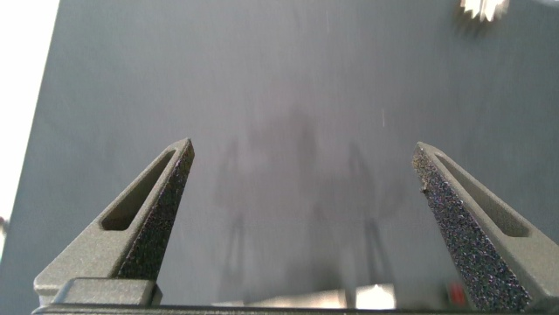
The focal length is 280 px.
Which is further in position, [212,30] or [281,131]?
[212,30]

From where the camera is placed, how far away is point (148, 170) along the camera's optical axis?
9.8 cm

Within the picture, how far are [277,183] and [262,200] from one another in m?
0.020

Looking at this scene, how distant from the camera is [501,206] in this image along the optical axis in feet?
0.286

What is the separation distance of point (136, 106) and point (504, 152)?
13.36 inches

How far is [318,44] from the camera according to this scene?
0.951ft

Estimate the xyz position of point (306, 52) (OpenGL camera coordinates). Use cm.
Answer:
(2.7, 10.6, -28.7)

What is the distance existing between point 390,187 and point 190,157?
17.6 cm

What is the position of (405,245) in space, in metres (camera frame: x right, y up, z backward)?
(0.098, -0.069, -0.219)

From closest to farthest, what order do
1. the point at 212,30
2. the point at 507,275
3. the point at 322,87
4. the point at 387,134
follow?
the point at 507,275 < the point at 387,134 < the point at 322,87 < the point at 212,30

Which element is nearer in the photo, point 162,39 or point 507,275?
point 507,275

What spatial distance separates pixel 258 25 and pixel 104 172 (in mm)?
214

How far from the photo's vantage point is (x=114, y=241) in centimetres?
7.2

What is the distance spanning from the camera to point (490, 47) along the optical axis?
27.1 centimetres

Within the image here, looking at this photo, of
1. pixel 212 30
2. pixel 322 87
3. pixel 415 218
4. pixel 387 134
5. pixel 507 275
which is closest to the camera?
pixel 507 275

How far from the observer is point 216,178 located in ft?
0.822

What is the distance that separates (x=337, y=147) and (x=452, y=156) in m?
0.098

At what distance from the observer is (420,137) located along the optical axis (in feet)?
0.814

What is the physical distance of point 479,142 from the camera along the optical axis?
0.242m

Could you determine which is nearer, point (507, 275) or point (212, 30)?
point (507, 275)

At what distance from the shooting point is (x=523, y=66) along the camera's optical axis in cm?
26.2

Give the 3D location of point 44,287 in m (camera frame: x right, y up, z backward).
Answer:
(-0.052, -0.029, -0.062)

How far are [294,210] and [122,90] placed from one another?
214mm
